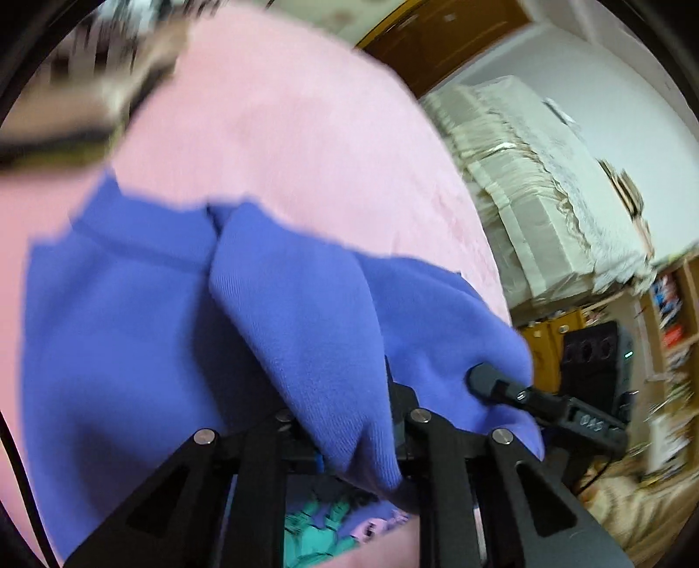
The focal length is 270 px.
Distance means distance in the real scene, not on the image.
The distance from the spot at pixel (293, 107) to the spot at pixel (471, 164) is 1.168 metres.
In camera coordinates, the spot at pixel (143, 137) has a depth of 0.182 metres.
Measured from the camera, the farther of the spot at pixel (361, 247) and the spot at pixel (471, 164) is the spot at pixel (471, 164).
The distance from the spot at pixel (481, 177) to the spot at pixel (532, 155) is 0.345 metres.
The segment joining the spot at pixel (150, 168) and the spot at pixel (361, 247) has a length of 0.249 metres.
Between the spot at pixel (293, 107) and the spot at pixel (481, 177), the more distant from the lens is the spot at pixel (481, 177).
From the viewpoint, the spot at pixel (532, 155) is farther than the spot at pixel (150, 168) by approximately 0.832 metres.
